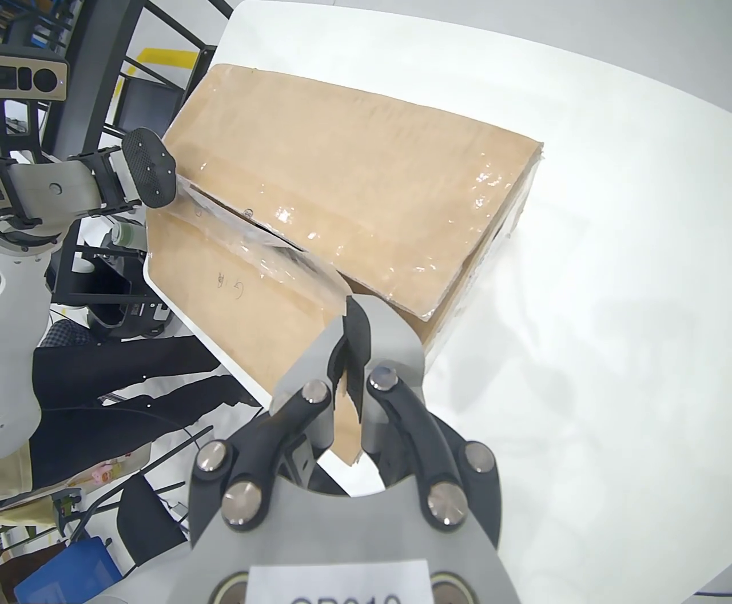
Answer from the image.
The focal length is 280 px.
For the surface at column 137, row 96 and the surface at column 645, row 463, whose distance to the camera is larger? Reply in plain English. Between the surface at column 645, row 463 and the surface at column 137, row 96, the one that lies farther from the camera is the surface at column 137, row 96.
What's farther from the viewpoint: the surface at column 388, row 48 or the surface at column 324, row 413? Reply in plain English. For the surface at column 388, row 48 versus the surface at column 324, row 413, the deeper object is the surface at column 388, row 48.
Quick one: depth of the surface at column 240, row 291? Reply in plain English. Seen from the camera, the surface at column 240, row 291 lies at a depth of 9in.
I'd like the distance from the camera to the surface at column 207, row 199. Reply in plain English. The camera sees the surface at column 207, row 199 at a depth of 9in.
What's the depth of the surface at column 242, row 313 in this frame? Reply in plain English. From where the picture was taken, the surface at column 242, row 313 is about 9in away.
